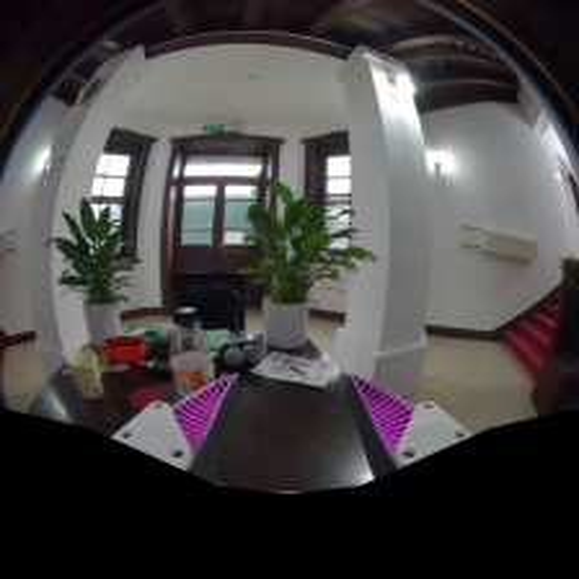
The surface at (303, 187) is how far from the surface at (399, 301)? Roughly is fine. approximately 9 ft
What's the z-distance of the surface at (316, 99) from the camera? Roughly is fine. approximately 7 ft
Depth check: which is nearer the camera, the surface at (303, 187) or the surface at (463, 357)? the surface at (463, 357)
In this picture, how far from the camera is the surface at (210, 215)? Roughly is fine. approximately 11 ft
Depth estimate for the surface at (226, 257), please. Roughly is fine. approximately 12 ft
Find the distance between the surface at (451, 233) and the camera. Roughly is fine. approximately 8 ft
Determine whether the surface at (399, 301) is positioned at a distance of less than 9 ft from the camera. yes
